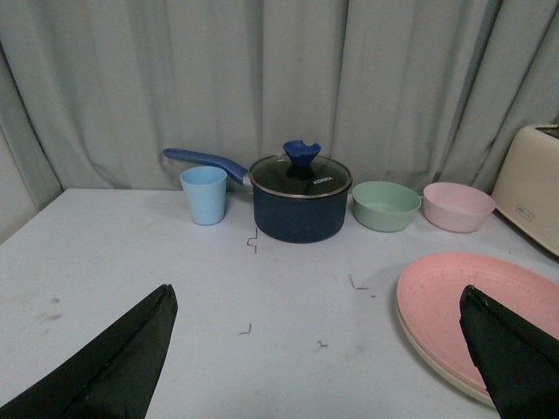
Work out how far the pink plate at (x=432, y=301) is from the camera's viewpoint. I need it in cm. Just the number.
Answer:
44.2
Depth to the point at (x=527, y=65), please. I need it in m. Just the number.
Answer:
0.555
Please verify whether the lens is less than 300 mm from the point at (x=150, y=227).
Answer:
No.
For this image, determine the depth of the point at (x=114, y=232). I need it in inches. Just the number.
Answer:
23.1
